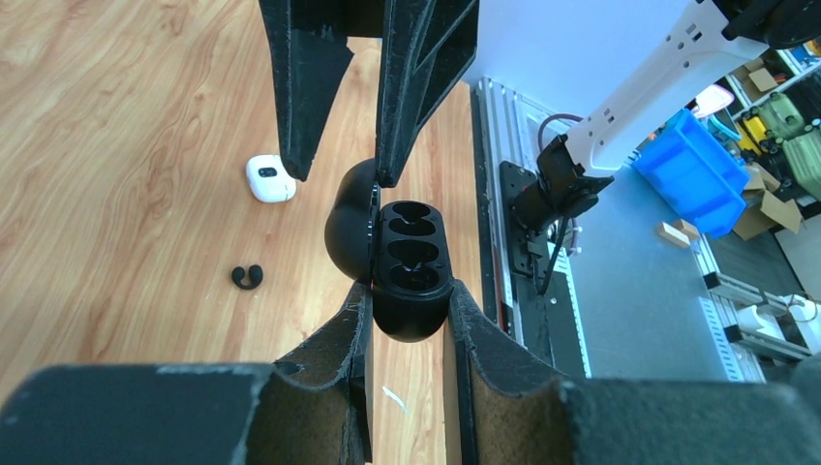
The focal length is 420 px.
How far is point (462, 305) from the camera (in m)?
0.117
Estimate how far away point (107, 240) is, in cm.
34.6
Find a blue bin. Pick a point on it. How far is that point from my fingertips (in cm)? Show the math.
Where the fingertips would meet: at (414, 285), depth ≈ 14.9 cm
Blue bin: at (688, 167), depth ≈ 83.4 cm
Forward = object depth - fingertip depth = 83.4 - 14.9 = 68.5 cm
Right of the fingertips ≈ 54.6 cm
Down from the fingertips ≈ -15.7 cm
Total distance = √(forward² + right² + down²) = √(68.5² + 54.6² + (-15.7)²) = 89.0 cm
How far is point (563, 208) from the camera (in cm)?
54.6
